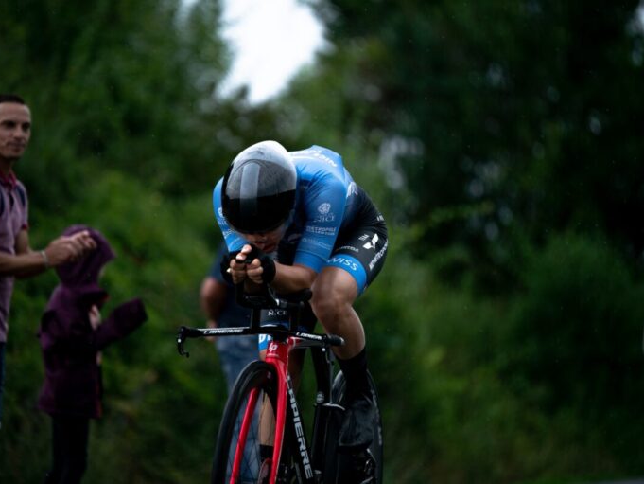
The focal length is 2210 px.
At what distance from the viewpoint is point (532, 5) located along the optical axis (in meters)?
53.8

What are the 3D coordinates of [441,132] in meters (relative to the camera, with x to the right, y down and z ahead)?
(3.14, -2.89, 58.15)

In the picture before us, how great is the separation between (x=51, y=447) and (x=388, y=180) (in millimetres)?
19388

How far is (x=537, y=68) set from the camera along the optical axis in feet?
179

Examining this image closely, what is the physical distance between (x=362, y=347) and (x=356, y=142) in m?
26.2

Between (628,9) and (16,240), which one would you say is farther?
(628,9)

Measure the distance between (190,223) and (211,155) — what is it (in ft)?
14.9

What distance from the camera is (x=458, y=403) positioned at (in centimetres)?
3309

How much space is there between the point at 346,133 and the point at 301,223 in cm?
3174

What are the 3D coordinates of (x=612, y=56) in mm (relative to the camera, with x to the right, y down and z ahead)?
(6852, -4374, 52143)

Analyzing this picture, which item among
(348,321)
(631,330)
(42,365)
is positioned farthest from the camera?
(631,330)

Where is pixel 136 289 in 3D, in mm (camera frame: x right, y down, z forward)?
(-1873, 478, 22332)

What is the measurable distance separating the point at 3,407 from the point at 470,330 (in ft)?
75.5

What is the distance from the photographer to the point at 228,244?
454 inches

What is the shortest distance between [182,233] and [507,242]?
77.5 ft

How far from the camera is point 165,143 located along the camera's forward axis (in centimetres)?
3197

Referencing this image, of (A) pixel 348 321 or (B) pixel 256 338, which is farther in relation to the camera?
(B) pixel 256 338

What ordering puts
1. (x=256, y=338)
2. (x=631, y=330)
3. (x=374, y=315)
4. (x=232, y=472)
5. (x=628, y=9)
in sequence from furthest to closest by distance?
(x=628, y=9), (x=631, y=330), (x=374, y=315), (x=256, y=338), (x=232, y=472)

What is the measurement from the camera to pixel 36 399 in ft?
61.0

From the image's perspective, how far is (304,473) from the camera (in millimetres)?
11563

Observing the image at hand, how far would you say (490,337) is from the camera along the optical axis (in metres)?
40.2

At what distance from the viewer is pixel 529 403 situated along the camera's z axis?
37.3 meters

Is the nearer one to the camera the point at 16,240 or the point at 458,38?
the point at 16,240
